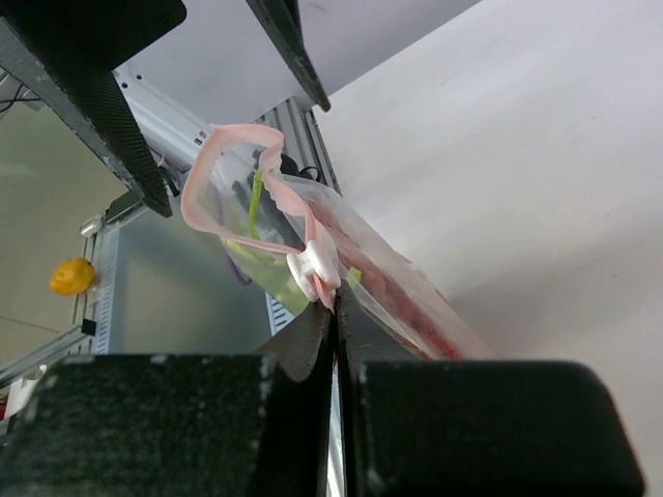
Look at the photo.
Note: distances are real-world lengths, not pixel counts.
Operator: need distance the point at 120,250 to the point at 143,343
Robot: 26 centimeters
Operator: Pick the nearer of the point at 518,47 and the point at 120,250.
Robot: The point at 518,47
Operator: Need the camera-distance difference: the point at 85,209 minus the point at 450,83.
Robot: 37 centimeters
